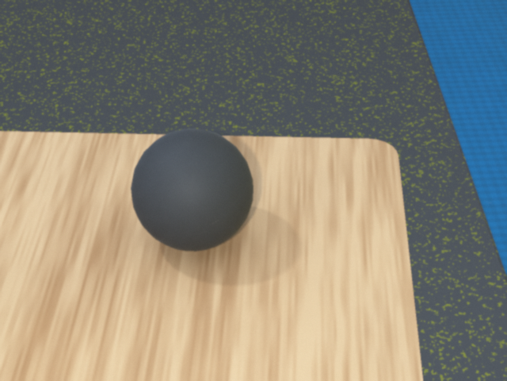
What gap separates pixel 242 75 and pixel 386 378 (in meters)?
0.25

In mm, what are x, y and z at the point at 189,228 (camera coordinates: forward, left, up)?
(437, 28, -17)

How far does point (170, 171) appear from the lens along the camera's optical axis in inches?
17.07

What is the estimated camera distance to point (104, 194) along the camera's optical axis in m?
0.50

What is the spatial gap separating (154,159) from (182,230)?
0.111ft

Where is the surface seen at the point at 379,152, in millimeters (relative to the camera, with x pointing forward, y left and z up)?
(529, -67, 20)

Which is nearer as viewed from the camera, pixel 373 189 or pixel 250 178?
pixel 250 178

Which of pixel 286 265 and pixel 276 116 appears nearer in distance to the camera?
pixel 286 265

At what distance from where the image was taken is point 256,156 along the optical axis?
20.78 inches

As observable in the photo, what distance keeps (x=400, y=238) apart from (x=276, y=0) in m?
0.25

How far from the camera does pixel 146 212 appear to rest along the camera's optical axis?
1.449 feet

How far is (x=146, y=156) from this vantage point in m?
0.45

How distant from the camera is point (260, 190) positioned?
50.5cm

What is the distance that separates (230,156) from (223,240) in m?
0.04

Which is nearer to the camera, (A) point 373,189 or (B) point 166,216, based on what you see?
(B) point 166,216

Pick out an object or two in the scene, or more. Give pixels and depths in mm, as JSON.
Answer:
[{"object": "ball", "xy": [192, 190], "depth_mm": 431}]

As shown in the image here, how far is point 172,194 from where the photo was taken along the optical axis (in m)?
0.43

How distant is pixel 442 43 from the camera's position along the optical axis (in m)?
2.28
